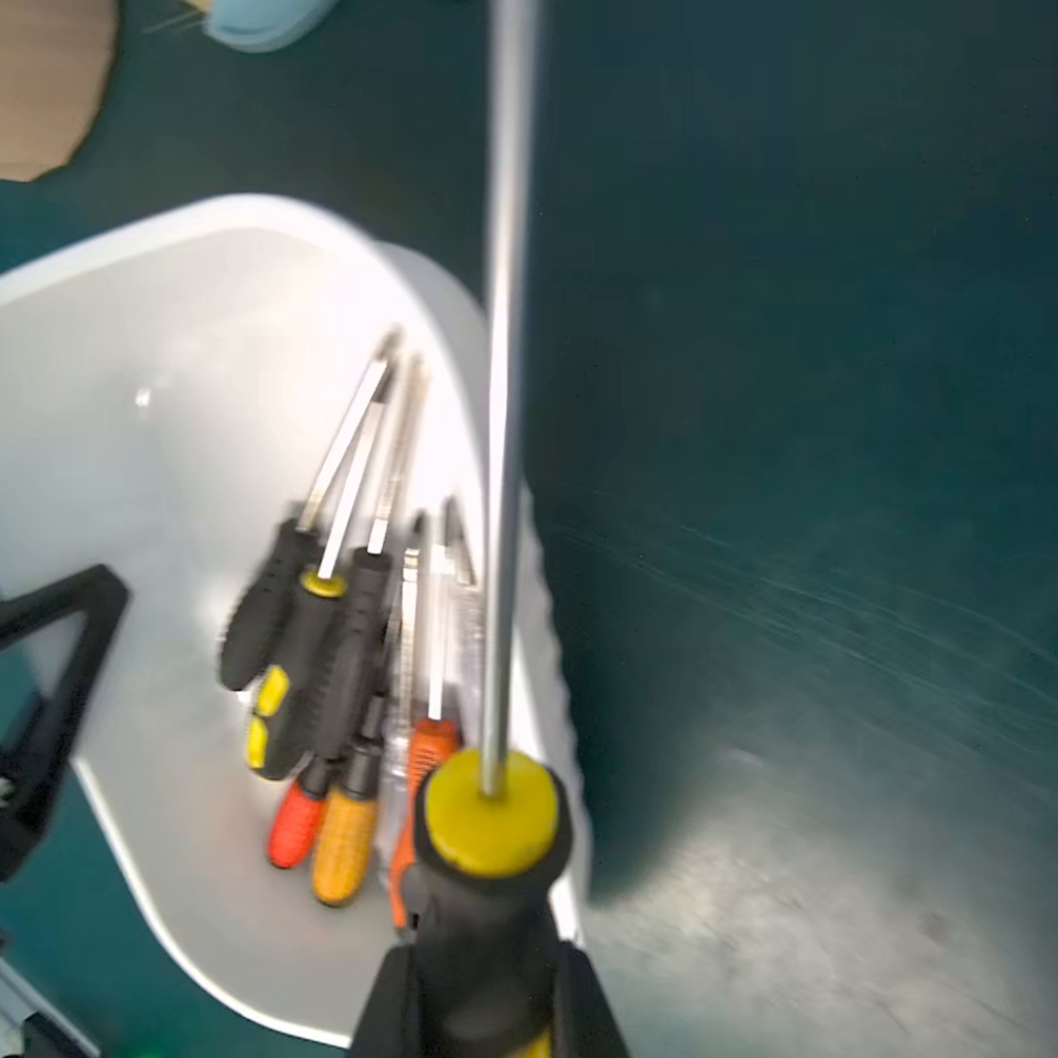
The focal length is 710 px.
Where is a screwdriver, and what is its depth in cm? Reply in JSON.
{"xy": [260, 615], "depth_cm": 23.6}
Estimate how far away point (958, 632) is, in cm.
18.9
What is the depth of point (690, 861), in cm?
23.6
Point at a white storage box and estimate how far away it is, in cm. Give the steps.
Location: (147, 374)
Edges: (202, 985), (212, 201)
Size in pixels = sqrt((212 - 202)^2 + (985 - 201)^2) = 784 px
Actual size ≈ 23.0 cm
Distance = focal length * actual size / size in pixels = 710 * 23.0 / 784 = 20.8 cm
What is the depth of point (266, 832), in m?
0.285
